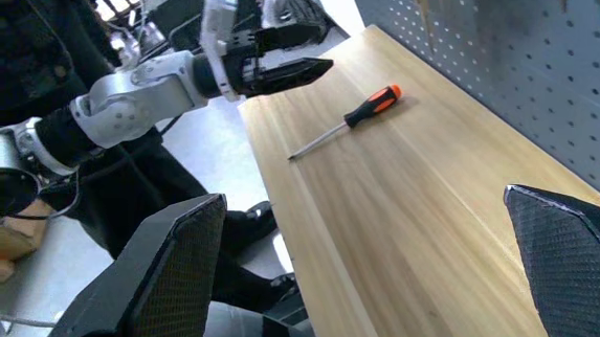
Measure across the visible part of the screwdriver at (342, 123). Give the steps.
Physical size ≈ 17.7 cm
Opposite edges: (292, 154), (400, 89)
Size in pixels = sqrt((400 - 292)^2 + (154 - 89)^2) = 126 px
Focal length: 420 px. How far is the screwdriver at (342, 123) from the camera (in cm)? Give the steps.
Depth = focal length * physical size / size in pixels = 420 * 17.7 / 126 = 59.0 cm
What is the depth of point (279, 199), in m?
0.549
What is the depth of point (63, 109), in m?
0.430
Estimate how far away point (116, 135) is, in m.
0.434
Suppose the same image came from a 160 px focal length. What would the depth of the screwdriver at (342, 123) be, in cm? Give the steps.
Depth = focal length * physical size / size in pixels = 160 * 17.7 / 126 = 22.5 cm
